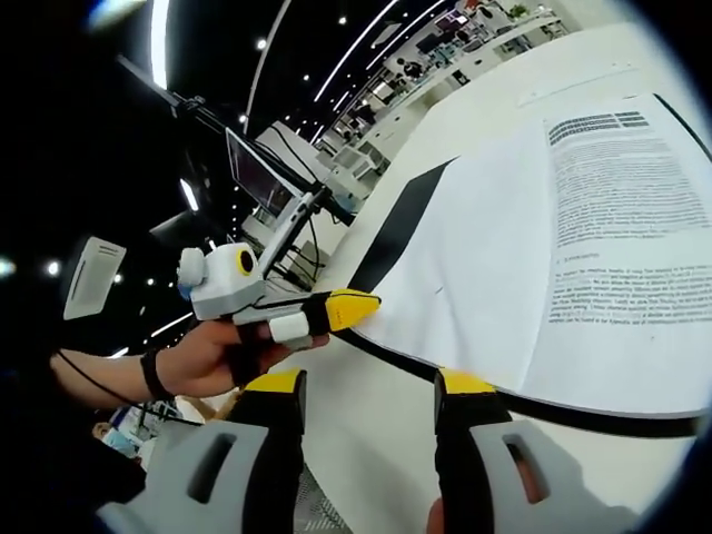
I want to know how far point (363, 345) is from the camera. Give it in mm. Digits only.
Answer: 245
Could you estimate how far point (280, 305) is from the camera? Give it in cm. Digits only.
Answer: 22.8
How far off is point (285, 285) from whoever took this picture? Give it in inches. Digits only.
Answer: 63.3
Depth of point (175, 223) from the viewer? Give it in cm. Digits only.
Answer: 126.8
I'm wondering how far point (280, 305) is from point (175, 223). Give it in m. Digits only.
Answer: 1.699
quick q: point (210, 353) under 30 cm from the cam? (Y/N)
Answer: Y
